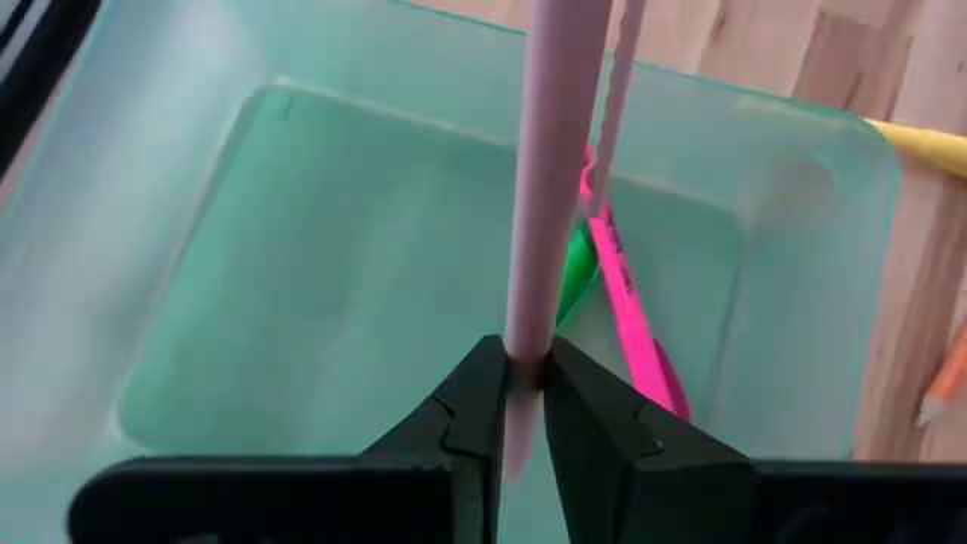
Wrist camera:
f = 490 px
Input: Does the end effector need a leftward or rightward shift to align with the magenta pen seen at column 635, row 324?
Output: The answer is right.
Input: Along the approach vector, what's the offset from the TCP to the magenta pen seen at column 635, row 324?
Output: Around 8.0 centimeters forward.
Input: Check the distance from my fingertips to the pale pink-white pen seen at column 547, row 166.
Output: It measures 5.0 centimeters.
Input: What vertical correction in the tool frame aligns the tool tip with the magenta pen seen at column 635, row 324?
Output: Move the gripper 2.9 centimeters down.
